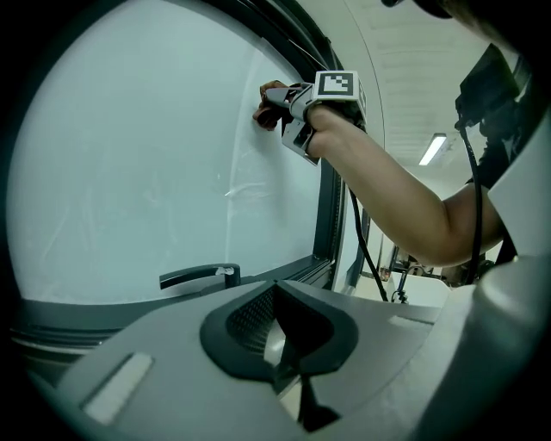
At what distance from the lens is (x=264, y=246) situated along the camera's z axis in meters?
0.32

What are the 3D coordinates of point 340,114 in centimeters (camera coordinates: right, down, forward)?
(9.8, -15.9, 15.3)

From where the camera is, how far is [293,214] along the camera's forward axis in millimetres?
391

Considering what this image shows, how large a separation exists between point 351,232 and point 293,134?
4.140 ft

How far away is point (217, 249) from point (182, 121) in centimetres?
22.6

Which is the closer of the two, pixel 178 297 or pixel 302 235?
pixel 178 297

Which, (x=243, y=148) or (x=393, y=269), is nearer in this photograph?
(x=243, y=148)

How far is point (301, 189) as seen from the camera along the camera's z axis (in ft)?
1.37

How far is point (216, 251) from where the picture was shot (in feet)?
0.73

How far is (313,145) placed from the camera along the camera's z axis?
0.618 feet

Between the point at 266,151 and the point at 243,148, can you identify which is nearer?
the point at 243,148

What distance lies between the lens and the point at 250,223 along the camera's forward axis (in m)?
0.28

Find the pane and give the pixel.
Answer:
[130,173]

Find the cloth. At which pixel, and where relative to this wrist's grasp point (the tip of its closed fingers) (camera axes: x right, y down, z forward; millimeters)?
(267, 117), offset (-25, -260, 115)

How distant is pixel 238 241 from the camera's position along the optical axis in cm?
25.6

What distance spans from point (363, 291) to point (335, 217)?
2.32 meters

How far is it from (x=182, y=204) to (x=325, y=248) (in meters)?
0.49

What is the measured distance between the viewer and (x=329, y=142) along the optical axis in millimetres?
169

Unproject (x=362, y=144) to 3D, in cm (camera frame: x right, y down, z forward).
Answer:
(12.1, -10.4, 14.7)
